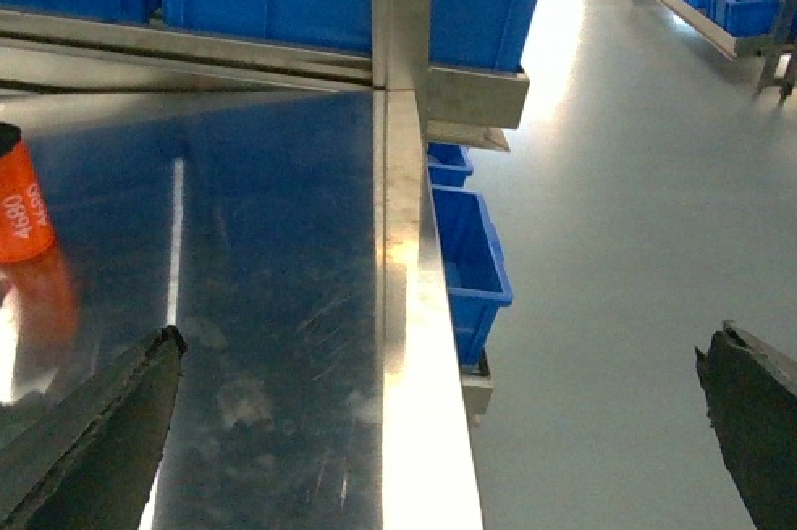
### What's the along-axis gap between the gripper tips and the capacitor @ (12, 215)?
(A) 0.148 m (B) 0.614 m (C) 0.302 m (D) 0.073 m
(C) 0.302 m

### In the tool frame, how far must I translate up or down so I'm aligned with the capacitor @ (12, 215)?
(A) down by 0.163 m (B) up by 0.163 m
(A) down by 0.163 m

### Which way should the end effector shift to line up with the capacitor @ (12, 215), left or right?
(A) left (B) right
(A) left

